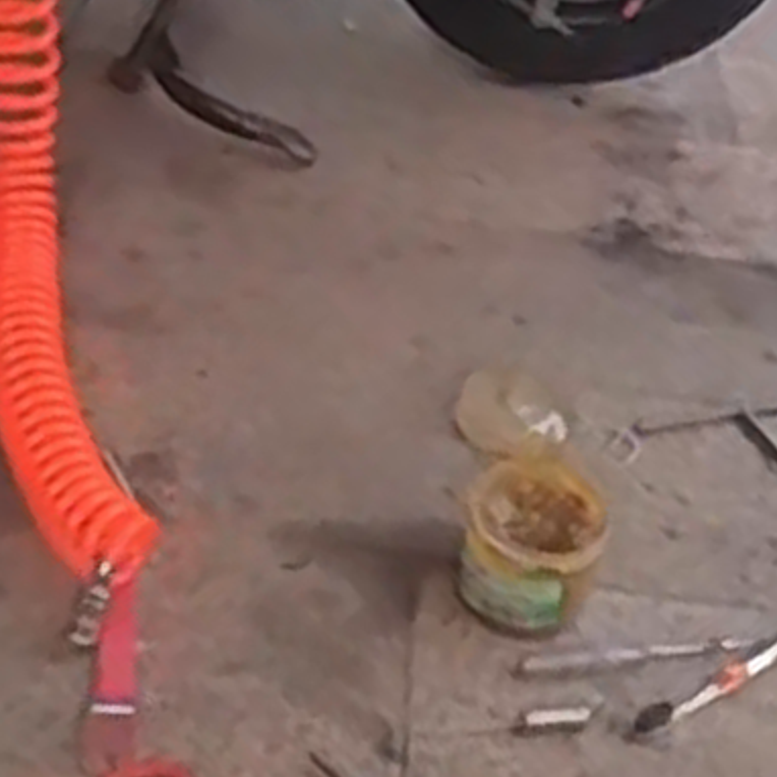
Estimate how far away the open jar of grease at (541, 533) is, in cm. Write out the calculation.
Edges: (529, 454), (529, 635)
True span ≈ 11.4 cm
Span in the image = 635 - 454 = 181 px
Focal length ≈ 1580 px
Depth = focal length * true span / span in the image = 1580 * 11.4 / 181 = 99.5 cm
